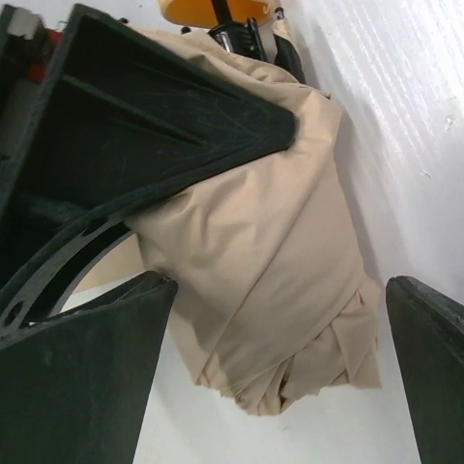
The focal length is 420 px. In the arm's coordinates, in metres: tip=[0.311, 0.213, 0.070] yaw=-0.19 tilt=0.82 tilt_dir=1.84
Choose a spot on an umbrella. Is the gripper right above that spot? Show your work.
Umbrella: at (264, 261)
Spot straight below the gripper: (276, 281)
Offset right in the image ~ -0.001 m
Offset up in the image ~ 0.009 m
Image right, in the arm's axes = (cos(yaw), sin(yaw)) = (cos(-0.19), sin(-0.19)) = (0.982, -0.189)
Image up, in the arm's axes = (-sin(yaw), cos(yaw)) = (0.189, 0.982)
Move = offset right * image right + offset up * image up = -0.001 * (0.982, -0.189) + 0.009 * (0.189, 0.982) = (0.001, 0.009) m
Target = tip + move = (0.311, 0.213) + (0.001, 0.009) = (0.312, 0.222) m
Distance to move = sqrt(0.001**2 + 0.009**2) = 0.009 m
Lined up (within 0.02 m)? 0.009 < 0.02, so yes
